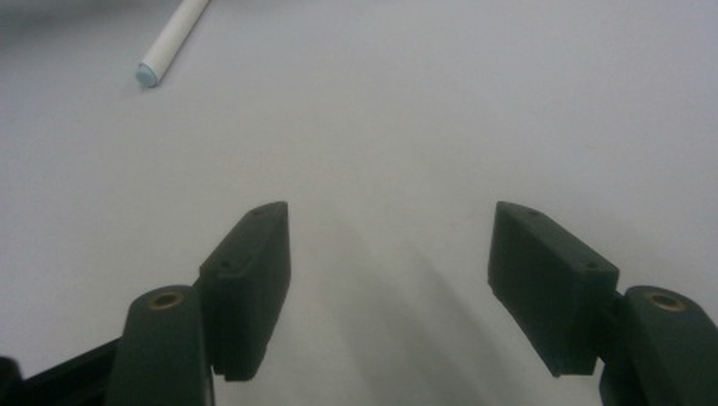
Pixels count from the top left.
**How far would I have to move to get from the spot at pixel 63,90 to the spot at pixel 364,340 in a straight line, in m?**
0.22 metres

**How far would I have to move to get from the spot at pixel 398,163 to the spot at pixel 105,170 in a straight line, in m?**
0.14 metres

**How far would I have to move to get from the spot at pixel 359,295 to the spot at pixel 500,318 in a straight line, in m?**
0.05 metres

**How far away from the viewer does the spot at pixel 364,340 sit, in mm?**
119 millimetres

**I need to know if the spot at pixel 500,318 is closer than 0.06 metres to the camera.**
no

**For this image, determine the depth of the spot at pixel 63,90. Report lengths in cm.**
21 centimetres

